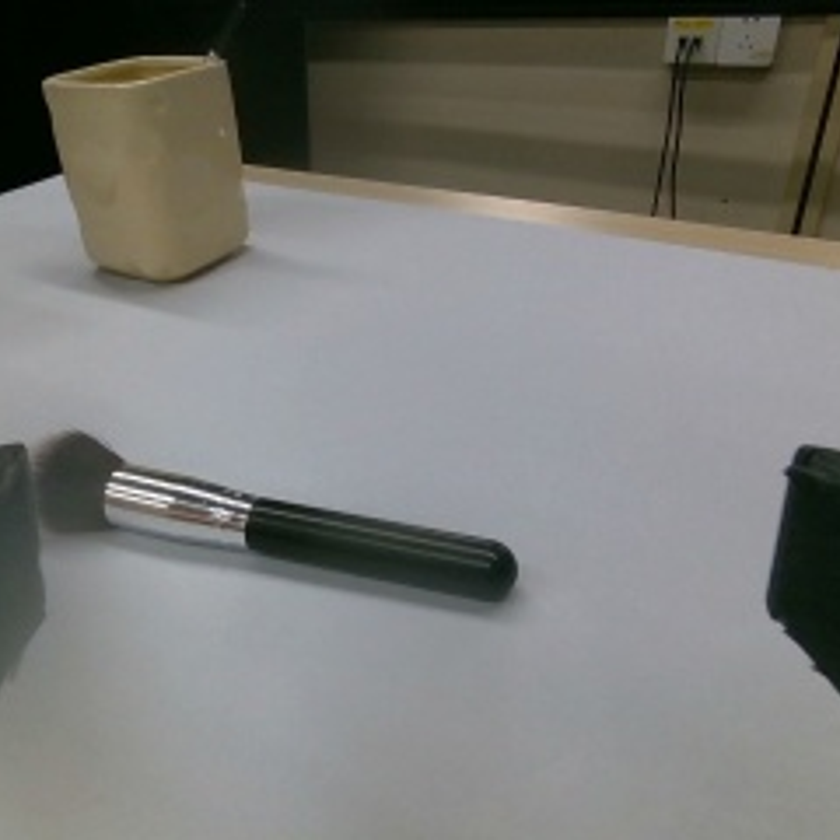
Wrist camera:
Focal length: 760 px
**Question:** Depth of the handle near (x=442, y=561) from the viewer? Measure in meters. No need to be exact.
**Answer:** That's 0.21m.

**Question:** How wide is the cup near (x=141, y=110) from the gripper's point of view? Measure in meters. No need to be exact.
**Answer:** Probably around 0.10m.

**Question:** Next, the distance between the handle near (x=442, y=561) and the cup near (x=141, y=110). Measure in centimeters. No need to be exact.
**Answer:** About 29cm apart.

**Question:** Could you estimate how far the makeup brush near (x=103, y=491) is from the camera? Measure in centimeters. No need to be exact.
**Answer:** 25cm or so.

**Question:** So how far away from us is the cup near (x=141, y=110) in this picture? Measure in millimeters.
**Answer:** Depth: 379mm.

